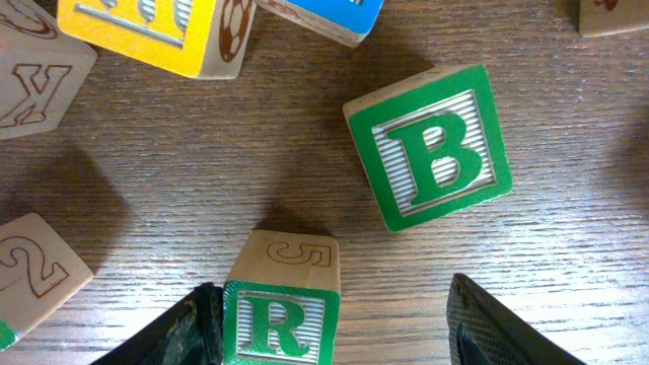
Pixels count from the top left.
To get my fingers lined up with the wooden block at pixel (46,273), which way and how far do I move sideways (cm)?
left by 8.9 cm
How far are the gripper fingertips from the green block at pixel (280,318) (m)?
0.014 m
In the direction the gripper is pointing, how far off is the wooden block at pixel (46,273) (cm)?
1.1 cm
